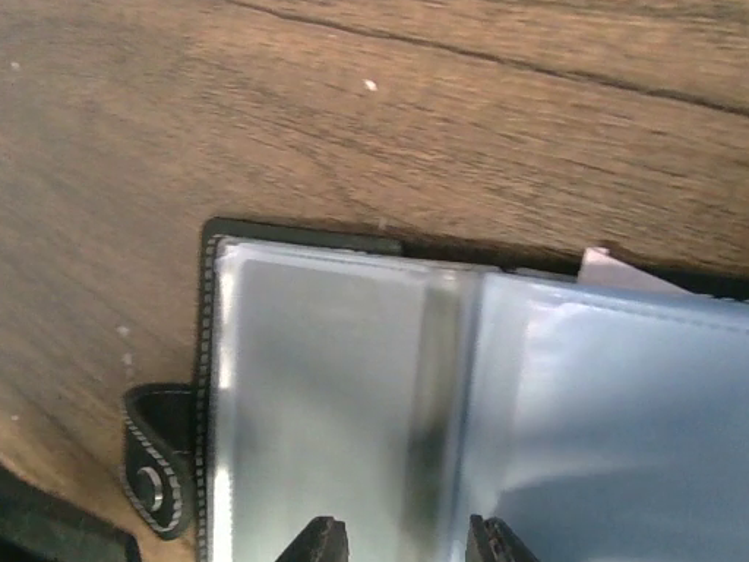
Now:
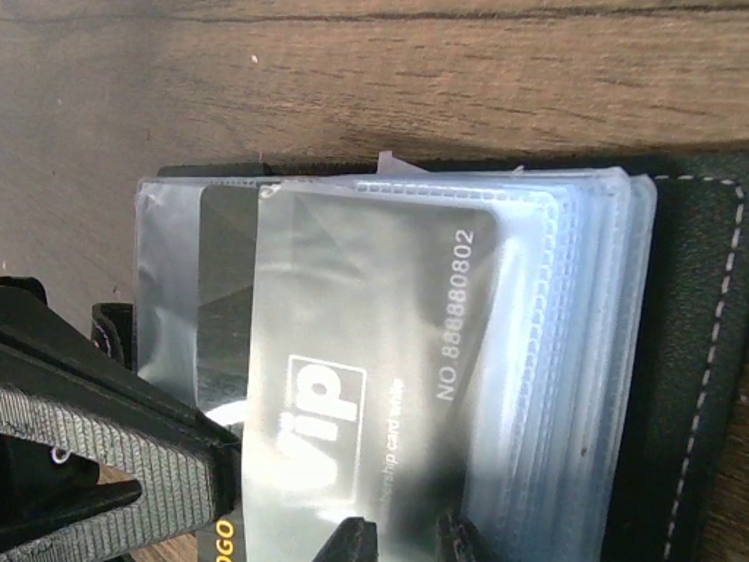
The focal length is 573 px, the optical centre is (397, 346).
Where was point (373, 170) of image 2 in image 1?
[574, 269]
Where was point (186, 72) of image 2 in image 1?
[247, 76]
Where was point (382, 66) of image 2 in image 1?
[593, 143]
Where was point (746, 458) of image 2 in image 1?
out of view
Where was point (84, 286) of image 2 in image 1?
[64, 309]
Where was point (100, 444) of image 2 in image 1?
moved
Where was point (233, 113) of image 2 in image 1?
[329, 147]
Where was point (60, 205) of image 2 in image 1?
[21, 201]
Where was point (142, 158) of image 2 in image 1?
[166, 172]
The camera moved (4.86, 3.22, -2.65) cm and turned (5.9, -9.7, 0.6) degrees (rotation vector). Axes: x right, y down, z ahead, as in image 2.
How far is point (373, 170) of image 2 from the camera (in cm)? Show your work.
Match in image 1: (574, 269)
Lens distortion: small
Without the rotation = (574, 269) rotated by (-5.9, 9.7, -0.6) degrees = (685, 323)
Parallax in x = 685 - 373 = 312 px
Pixels from centre = 685 - 397 = 288 px
Depth = (focal length * move right - pixels from centre * move ahead) / parallax = (573 * 4.86 - 288 * (-2.65)) / 312 = (2784.78 - (-763.2)) / 312 = 3547.98 / 312 = 11.4 cm
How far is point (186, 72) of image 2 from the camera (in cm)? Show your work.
Match in image 1: (247, 76)
Lens distortion: small
Without the rotation = (247, 76) rotated by (-5.9, 9.7, -0.6) degrees = (349, 153)
Parallax in x = 349 - 186 = 163 px
Pixels from centre = 349 - 397 = -48 px
Depth = (focal length * move right - pixels from centre * move ahead) / parallax = (573 * 4.86 - (-48) * (-2.65)) / 163 = (2784.78 - 127.2) / 163 = 2657.58 / 163 = 16.3 cm
